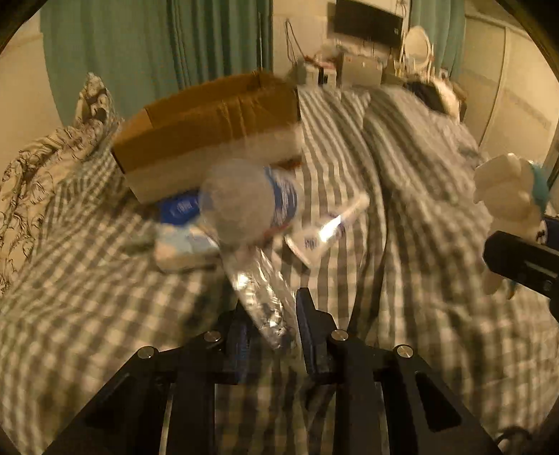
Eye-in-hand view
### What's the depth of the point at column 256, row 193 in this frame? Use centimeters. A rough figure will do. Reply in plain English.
The distance from the camera to the point at column 256, row 193 is 14 cm.

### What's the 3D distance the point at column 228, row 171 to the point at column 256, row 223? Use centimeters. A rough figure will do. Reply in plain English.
The distance separating the point at column 228, row 171 and the point at column 256, row 223 is roughly 4 cm.

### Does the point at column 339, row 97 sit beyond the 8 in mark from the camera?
yep

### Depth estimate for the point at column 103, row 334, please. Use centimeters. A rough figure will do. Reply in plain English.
The point at column 103, row 334 has a depth from the camera of 9 cm.

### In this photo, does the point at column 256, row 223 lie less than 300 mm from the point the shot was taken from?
yep

